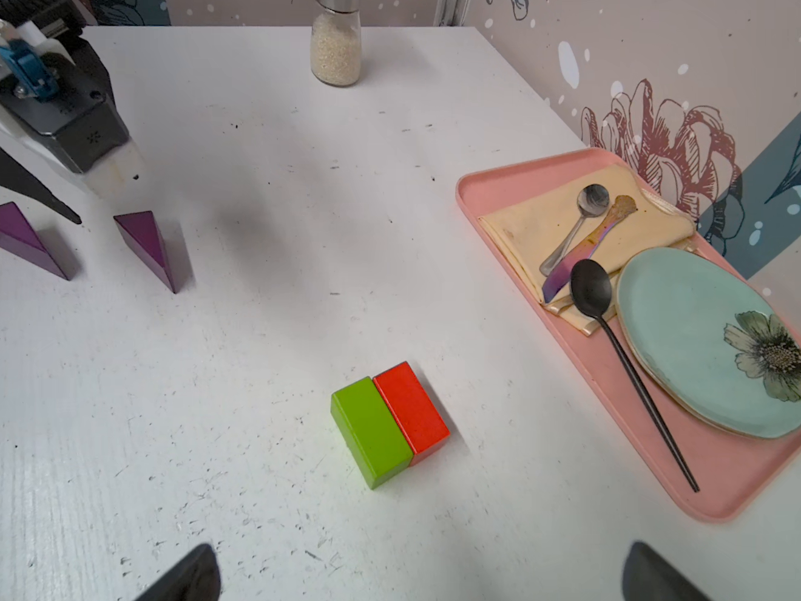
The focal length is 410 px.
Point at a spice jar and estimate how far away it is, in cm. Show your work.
Pixel: (335, 53)
Endpoints: (312, 27), (360, 28)
Size in the image = √((360 − 312)² + (28 − 27)²) = 48 px
Actual size ≈ 5.5 cm
Distance from the camera = focal length × actual size / size in the image = 410 × 5.5 / 48 = 47.0 cm
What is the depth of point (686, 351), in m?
0.39
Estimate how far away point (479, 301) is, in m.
0.38
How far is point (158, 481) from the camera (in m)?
0.25
